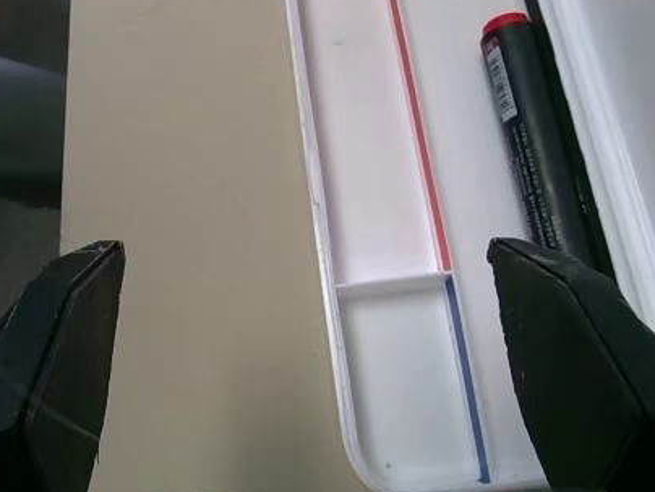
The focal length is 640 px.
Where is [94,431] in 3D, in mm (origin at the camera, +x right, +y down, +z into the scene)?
(-37, 29, 98)

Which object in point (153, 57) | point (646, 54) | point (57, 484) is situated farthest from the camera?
point (153, 57)

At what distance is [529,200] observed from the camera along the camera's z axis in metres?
0.206

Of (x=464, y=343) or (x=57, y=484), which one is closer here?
(x=57, y=484)

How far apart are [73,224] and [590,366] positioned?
0.596ft

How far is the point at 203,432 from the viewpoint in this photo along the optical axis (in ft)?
0.652

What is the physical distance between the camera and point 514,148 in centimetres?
21.2

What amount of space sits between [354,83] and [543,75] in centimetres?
6.3

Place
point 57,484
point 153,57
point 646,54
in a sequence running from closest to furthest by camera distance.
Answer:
point 57,484 → point 646,54 → point 153,57

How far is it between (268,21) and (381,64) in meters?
0.049

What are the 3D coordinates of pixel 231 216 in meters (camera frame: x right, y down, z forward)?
(-0.034, -0.010, 0.220)

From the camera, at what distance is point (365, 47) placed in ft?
0.766

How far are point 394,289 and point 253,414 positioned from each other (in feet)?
0.194

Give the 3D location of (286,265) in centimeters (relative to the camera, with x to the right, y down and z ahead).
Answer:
(-1.4, 0.6, 21.5)

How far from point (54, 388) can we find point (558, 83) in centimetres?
18.7

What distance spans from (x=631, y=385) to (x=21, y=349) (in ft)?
0.256

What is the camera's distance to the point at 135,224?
0.720 feet

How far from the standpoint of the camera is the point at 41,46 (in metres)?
1.110

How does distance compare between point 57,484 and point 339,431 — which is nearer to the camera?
point 57,484

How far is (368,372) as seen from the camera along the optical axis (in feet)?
0.656

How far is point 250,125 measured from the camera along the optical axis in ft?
0.754

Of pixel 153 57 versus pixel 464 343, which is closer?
pixel 464 343

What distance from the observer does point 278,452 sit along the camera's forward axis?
0.197m
